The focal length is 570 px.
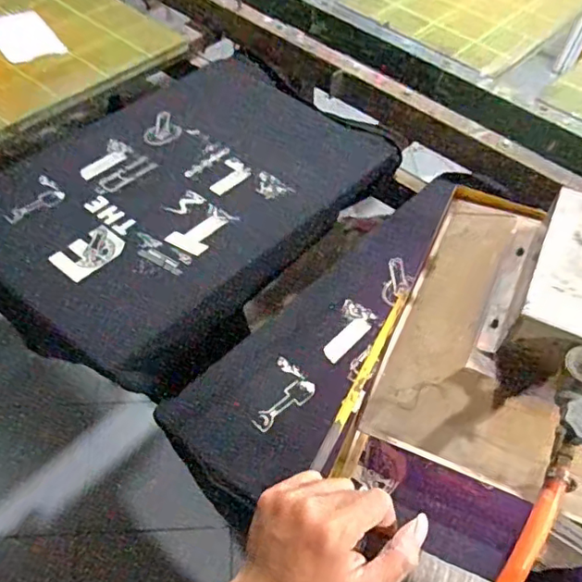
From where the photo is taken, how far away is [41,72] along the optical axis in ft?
3.69

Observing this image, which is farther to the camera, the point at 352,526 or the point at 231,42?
the point at 231,42

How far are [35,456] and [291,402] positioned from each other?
125.9cm

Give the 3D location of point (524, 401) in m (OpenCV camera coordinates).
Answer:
(0.240, 0.116, 0.576)

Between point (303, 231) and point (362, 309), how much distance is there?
18.0 cm

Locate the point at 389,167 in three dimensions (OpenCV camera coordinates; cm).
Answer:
(16.9, -20.3, 103.2)

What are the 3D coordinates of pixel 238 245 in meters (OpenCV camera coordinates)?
(-0.077, -0.060, 0.851)

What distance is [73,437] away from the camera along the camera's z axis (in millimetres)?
1624

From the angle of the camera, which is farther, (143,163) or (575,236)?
(143,163)

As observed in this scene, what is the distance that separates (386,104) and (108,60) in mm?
555

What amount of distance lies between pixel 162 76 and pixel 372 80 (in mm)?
412

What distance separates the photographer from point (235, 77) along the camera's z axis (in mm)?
1194

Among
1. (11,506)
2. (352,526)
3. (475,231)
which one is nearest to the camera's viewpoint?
(352,526)

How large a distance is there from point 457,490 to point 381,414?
12.9 cm

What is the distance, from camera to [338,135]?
42.64 inches

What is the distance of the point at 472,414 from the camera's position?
1.929 feet

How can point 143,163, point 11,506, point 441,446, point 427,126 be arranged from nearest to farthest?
point 441,446 < point 143,163 < point 427,126 < point 11,506

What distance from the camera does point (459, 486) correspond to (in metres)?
0.61

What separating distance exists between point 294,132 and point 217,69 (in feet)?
0.86

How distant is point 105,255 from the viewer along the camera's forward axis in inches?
31.77

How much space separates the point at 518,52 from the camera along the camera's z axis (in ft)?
4.15

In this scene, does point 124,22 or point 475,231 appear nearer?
point 475,231

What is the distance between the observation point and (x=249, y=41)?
1199 millimetres
